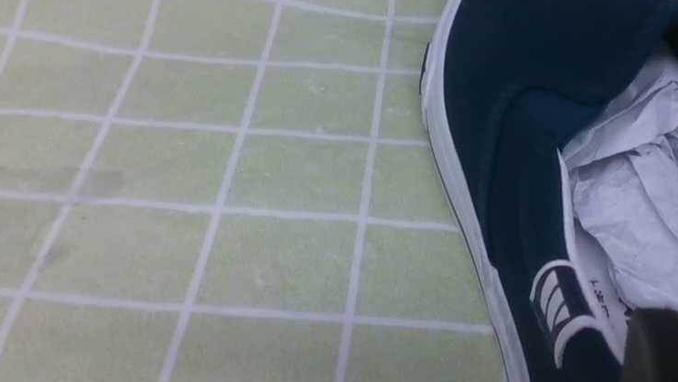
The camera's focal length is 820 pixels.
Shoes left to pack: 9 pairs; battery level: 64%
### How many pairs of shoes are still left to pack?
There are 9 pairs of shoes left to pack.

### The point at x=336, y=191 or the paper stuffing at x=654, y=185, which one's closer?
paper stuffing at x=654, y=185

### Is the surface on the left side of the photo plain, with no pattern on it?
No, it has a grid of pale lines on it.

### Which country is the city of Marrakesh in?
Morocco

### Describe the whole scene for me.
A dark navy shoe with a white edge lies on the right side of a light green surface marked with a grid of white lines. Crumpled white paper is stuffed inside the shoe. A blurry dark object pokes in at the lower right corner.

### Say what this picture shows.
The picture shows part of a dark navy shoe stuffed with crumpled white paper, on a light green surface with a white grid pattern.

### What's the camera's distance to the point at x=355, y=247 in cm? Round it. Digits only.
29

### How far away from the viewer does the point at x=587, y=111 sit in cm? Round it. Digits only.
25

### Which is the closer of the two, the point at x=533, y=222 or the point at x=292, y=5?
point at x=533, y=222

